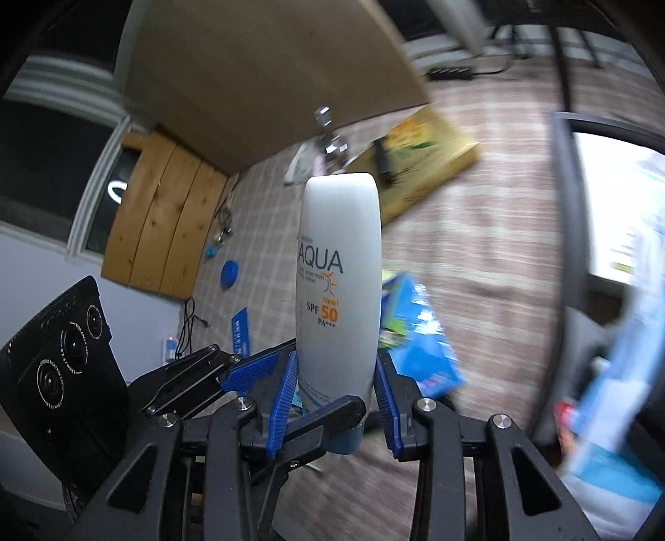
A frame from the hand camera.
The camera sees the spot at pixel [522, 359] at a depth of 0.14 metres.
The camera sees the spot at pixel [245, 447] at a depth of 0.06 metres.
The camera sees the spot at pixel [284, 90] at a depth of 0.30 metres.
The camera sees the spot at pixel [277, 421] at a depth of 0.07 metres.
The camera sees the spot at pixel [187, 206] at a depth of 0.57 metres.
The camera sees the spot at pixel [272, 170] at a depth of 0.45 metres.
